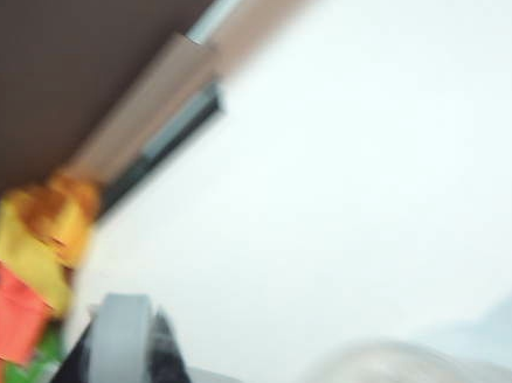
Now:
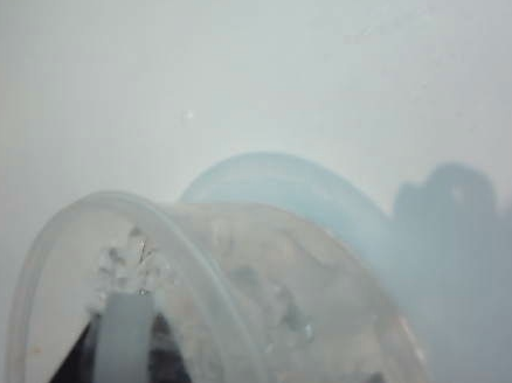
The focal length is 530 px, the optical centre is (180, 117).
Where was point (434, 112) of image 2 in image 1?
out of view
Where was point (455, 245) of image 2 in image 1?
out of view
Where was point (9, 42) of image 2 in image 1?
[202, 209]
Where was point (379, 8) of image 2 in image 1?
out of view
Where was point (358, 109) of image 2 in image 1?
out of view
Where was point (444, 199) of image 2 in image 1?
out of view
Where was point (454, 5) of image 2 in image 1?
out of view
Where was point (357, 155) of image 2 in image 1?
out of view
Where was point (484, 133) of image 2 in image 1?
out of view
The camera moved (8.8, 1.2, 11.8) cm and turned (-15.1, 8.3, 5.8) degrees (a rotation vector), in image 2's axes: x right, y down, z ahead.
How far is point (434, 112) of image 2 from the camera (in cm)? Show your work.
Same point in image 1: out of view, so can't triangulate
Estimated depth ≈ 16.5 cm
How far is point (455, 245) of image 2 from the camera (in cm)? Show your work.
Same point in image 1: out of view, so can't triangulate
Estimated depth ≈ 15.8 cm
